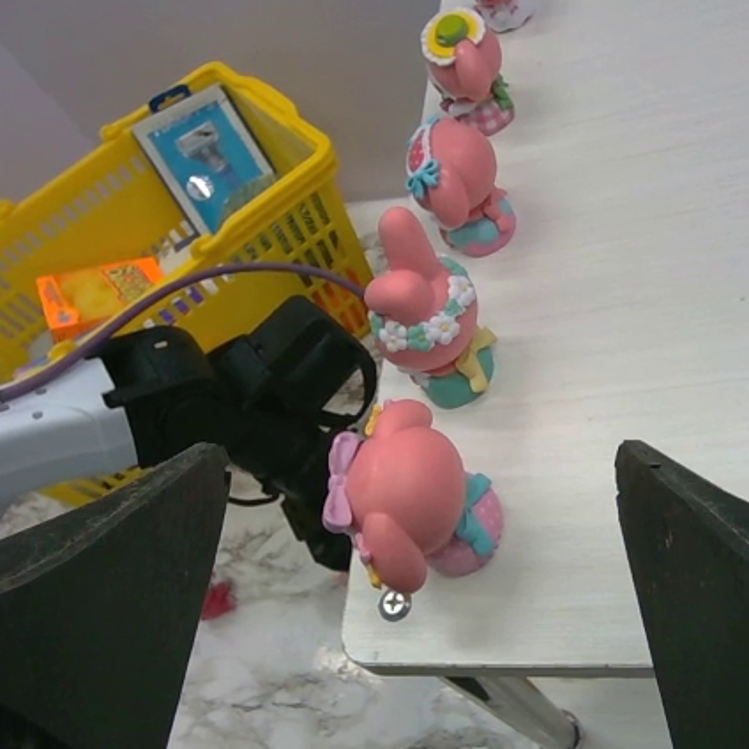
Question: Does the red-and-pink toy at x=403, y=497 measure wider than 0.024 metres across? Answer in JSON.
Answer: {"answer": true}

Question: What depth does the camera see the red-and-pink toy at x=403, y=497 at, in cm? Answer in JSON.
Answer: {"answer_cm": 20}

